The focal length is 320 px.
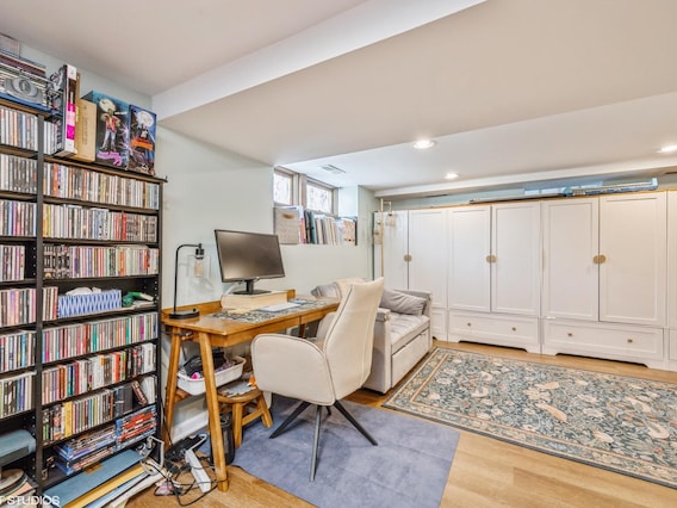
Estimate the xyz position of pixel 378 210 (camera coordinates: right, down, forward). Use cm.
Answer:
(60, -65, 481)

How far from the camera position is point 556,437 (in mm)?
2004

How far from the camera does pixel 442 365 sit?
327 centimetres

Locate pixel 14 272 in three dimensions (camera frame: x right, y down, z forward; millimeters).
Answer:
(-1301, 75, 1327)

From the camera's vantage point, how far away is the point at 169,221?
6.62 ft

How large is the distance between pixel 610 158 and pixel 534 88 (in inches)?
94.5

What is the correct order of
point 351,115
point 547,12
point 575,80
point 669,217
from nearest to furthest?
point 547,12 → point 575,80 → point 351,115 → point 669,217

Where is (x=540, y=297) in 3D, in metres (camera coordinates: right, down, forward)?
(2.36, 0.51, 3.71)

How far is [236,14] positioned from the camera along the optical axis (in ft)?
4.10

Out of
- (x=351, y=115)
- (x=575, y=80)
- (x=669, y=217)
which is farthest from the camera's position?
(x=669, y=217)

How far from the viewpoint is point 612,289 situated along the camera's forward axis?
3374mm

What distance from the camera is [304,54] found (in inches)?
52.3

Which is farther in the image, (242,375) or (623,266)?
(623,266)

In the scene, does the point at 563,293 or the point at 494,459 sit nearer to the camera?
the point at 494,459

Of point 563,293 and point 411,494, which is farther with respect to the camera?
point 563,293

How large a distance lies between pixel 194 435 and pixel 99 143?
1739 millimetres

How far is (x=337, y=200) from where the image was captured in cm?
440

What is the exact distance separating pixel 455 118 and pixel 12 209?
6.97ft

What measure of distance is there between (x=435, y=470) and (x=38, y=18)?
2745 millimetres

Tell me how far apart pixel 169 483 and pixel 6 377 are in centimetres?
88

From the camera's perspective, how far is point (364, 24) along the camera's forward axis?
1186 millimetres

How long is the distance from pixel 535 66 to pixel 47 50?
2186 millimetres

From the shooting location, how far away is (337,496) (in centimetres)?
155
